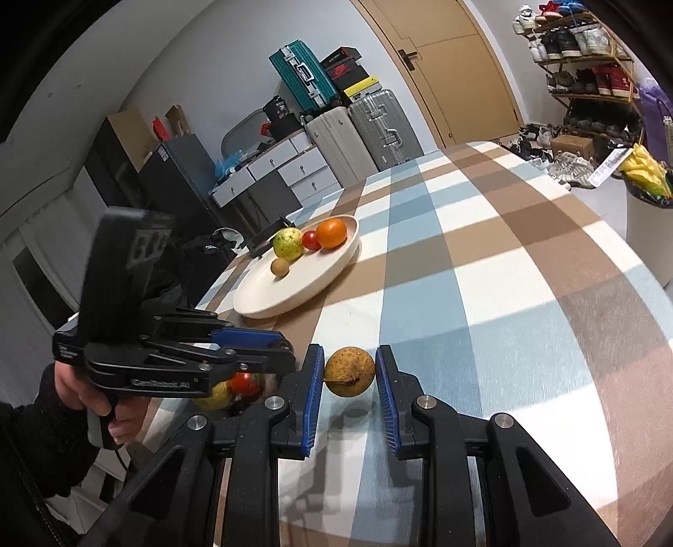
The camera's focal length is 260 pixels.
### I'd like to know the distance between the spot at pixel column 251, row 315 and the spot at pixel column 544, row 271. I need it in centimetres.
Around 29.2 centimeters.

### The spot at pixel column 435, row 193 and the spot at pixel column 325, row 177: which of them is farther from the lens?
The spot at pixel column 325, row 177.

### So is the spot at pixel column 266, row 157 further from the camera than 300 centimeters, would you say?
No

### What's the distance to the spot at pixel column 262, row 273 from the camera position? I need it in centimetres.
39.6 centimeters.

### From the camera's point of view, which is nearer: the spot at pixel column 251, row 315 or the spot at pixel column 386, row 475?
The spot at pixel column 386, row 475.

### So is the spot at pixel column 544, row 271 further from the camera than 6.8 centimeters, would you say?
Yes

### Straight-line distance, the spot at pixel column 386, row 475 to the spot at pixel column 435, row 193? I need it in centimetres.
~35.1 centimeters

